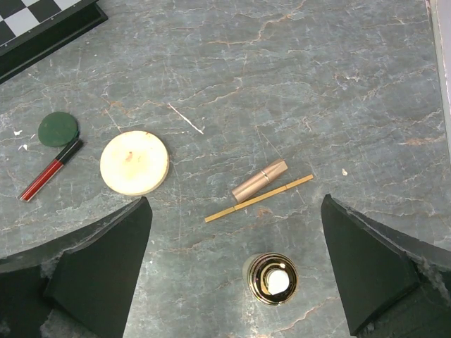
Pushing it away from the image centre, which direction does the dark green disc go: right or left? left
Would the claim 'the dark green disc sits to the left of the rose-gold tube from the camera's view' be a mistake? no
